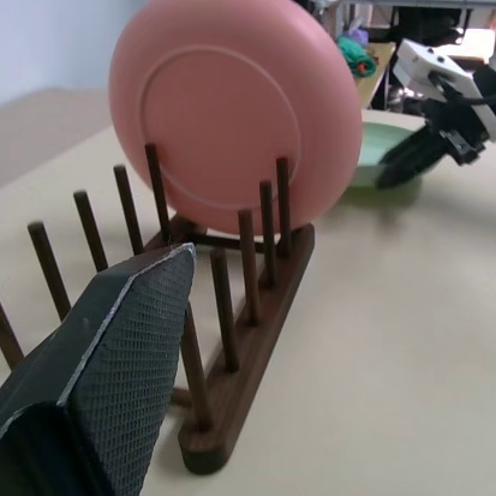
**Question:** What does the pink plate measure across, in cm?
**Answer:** 18.4

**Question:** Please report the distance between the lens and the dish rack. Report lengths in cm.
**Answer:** 24.1

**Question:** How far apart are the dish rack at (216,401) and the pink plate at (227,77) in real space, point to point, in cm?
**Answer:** 19.9

